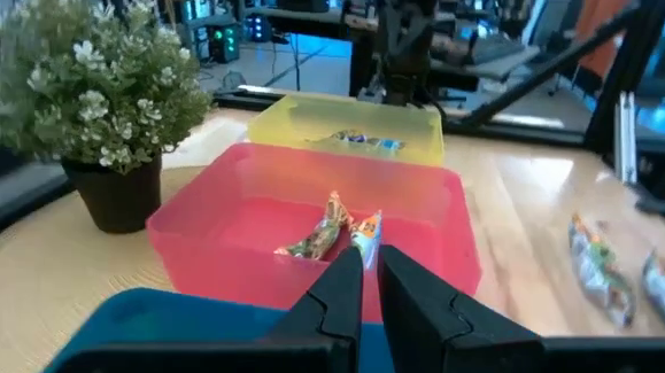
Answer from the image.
The fingertips will meet the small potted plant after a gripper-frame move of 19.8 centimeters to the left, 2.8 centimeters up and 19.0 centimeters forward.
